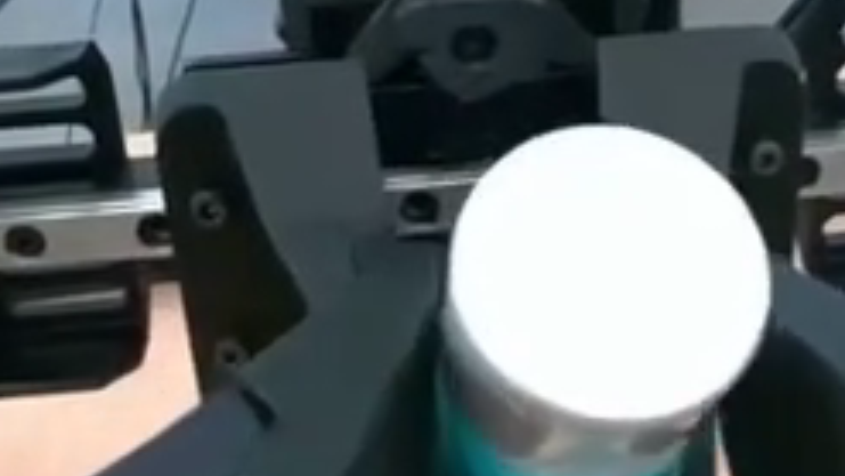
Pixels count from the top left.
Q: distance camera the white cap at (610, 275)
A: Roughly 7.7 centimetres from the viewpoint.
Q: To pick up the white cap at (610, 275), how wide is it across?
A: My estimate is 2.2 centimetres.
